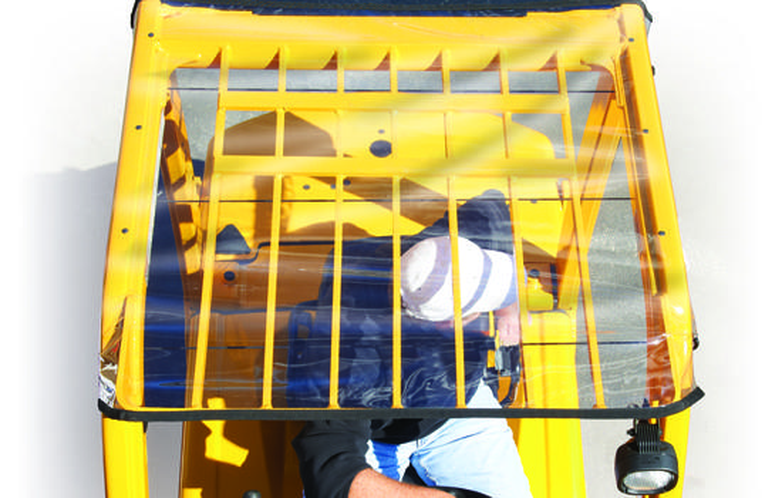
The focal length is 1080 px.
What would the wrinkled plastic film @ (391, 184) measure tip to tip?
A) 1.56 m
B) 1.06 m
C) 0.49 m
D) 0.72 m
B)
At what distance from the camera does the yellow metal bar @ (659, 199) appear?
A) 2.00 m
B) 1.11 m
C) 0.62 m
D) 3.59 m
A)
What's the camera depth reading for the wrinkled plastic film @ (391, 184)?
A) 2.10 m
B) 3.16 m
A)
